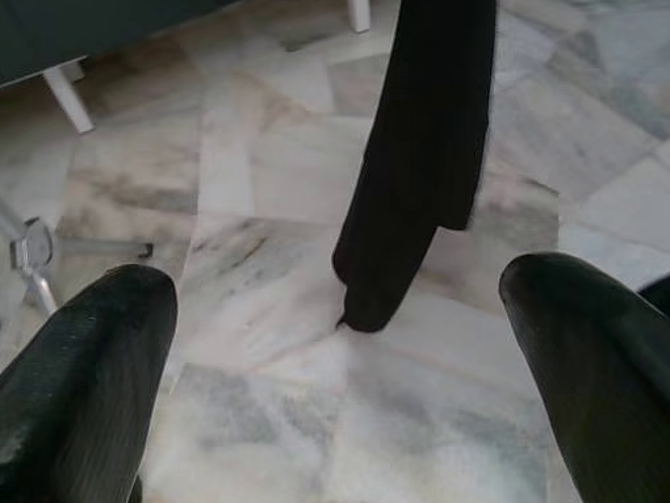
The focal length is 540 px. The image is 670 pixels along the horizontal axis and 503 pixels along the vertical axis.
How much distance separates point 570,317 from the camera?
0.082 metres

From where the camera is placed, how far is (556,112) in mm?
1075

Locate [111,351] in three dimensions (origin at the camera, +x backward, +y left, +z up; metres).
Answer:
(-0.069, 0.030, -0.013)

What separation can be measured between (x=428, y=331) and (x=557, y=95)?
24.08 inches

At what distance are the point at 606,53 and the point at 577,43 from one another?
0.065m

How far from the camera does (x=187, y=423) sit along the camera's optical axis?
764 millimetres

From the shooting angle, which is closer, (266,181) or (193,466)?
(193,466)

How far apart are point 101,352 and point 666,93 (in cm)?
125.7

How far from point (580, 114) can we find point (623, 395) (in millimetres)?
1123

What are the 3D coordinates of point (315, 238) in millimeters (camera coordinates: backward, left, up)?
(-938, 34, 23)

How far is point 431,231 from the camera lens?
63.0 cm

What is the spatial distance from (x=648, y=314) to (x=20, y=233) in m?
0.702

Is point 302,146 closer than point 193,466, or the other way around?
point 193,466

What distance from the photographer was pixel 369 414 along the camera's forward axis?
2.447ft

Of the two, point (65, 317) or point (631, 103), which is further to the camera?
point (631, 103)

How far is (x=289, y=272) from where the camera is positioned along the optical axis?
2.948ft

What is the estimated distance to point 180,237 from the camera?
969 mm

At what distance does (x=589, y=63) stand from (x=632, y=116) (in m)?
0.182

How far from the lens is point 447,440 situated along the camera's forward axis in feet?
2.349

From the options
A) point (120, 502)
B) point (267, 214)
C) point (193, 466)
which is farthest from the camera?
point (267, 214)

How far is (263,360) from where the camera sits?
0.810m

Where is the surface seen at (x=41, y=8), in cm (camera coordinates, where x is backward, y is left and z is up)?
(-91.1, 51.5, 42.7)

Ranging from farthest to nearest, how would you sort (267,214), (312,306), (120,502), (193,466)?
(267,214) → (312,306) → (193,466) → (120,502)
